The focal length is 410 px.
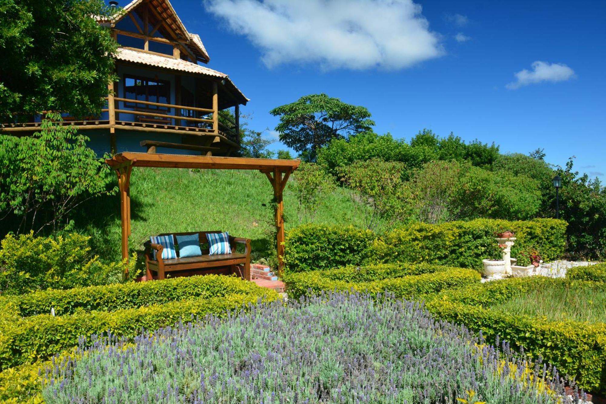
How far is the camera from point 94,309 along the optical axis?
583 centimetres

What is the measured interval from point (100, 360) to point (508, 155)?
5321 cm

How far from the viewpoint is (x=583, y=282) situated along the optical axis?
22.7ft

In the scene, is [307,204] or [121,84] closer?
[307,204]

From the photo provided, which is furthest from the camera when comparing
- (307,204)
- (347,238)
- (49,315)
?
(307,204)

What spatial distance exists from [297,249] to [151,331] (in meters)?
4.18

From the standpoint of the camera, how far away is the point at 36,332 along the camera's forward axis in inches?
171

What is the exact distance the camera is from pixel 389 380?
3.09 m

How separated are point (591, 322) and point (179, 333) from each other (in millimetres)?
4831

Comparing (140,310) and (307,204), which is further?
(307,204)

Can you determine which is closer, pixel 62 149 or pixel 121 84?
pixel 62 149

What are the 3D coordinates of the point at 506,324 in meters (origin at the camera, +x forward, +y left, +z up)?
(4.50, -2.25, -1.36)

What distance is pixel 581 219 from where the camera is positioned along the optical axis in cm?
1405

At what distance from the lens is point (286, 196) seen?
59.3 ft

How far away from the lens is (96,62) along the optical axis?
9.59m

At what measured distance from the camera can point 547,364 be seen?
14.3 feet

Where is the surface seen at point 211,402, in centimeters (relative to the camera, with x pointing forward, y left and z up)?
(281, 63, -139)

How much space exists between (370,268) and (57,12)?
857 cm

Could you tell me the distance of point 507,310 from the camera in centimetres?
545

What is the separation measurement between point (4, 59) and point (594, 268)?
12278 mm

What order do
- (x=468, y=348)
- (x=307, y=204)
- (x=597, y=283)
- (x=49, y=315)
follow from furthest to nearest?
(x=307, y=204), (x=597, y=283), (x=49, y=315), (x=468, y=348)

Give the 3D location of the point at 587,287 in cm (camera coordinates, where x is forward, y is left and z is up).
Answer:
(654, -457, -138)

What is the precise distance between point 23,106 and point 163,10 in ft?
38.8
